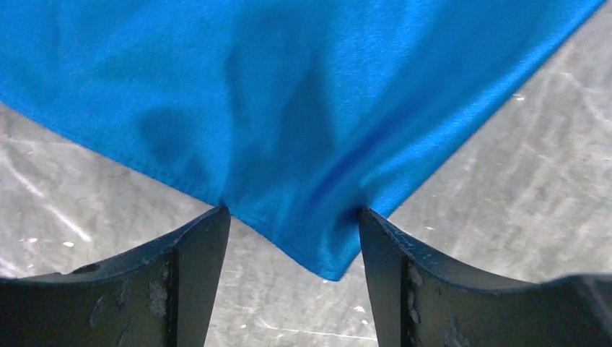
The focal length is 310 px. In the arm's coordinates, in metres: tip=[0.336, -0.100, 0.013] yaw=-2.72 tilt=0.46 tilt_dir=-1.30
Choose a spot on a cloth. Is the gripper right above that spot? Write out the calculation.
Cloth: pixel (291, 106)
Where the gripper would land: (292, 212)
Offset right in the image: about 0.000 m
Offset up in the image: about 0.049 m
Image right, in the arm's axes = (cos(yaw), sin(yaw)) = (cos(-2.72), sin(-2.72)) = (-0.912, -0.409)
Image up, in the arm's axes = (-sin(yaw), cos(yaw)) = (0.409, -0.912)
Move = offset right * image right + offset up * image up = 0.000 * (-0.912, -0.409) + 0.049 * (0.409, -0.912) = (0.020, -0.045) m
Goal = tip + move = (0.336, -0.100) + (0.020, -0.045) = (0.356, -0.145) m
Length of the move = sqrt(0.020^2 + (-0.045)^2) = 0.049 m
Lined up (within 0.02 m)? 0.049 >= 0.02, so no
